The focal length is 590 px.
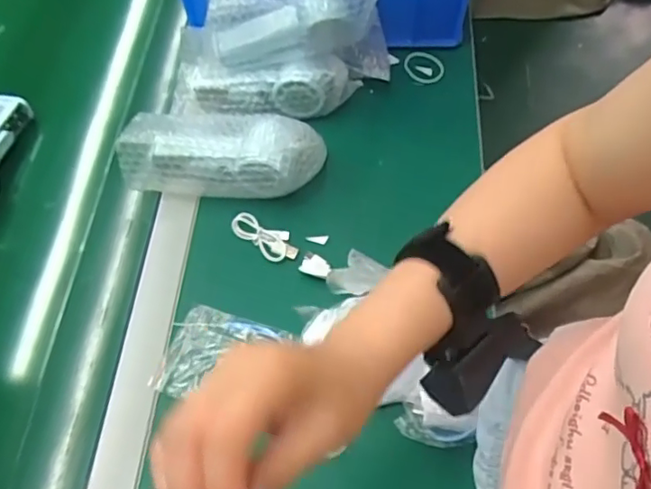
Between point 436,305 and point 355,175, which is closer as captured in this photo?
point 436,305

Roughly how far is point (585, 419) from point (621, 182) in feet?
0.413

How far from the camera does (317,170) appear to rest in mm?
605

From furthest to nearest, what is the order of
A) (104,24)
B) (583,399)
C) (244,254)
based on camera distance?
(104,24) > (244,254) > (583,399)

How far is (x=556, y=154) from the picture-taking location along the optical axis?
1.124ft

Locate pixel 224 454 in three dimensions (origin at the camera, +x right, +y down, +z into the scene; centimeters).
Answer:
(-3.5, 7.4, 20.7)

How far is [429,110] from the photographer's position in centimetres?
67.9

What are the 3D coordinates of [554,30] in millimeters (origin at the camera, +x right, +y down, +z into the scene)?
(718, -670, 1841)

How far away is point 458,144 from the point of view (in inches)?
26.44

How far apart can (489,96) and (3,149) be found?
1328mm

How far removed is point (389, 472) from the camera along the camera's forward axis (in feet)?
1.612

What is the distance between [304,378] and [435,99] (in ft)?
1.692

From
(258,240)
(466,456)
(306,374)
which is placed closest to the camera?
(306,374)

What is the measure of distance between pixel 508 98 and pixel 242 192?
1255mm

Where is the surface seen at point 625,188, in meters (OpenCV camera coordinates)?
(0.161, -0.030, 0.316)

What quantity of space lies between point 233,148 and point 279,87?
102mm

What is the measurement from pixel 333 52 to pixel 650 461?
1.717 feet

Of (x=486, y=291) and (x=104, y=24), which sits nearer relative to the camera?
(x=486, y=291)

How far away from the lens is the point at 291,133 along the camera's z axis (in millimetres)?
557

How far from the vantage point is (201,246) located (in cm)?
63.6

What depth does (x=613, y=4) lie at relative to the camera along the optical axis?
1.899 meters

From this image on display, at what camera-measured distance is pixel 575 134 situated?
324 mm

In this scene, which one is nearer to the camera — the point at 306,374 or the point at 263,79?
the point at 306,374
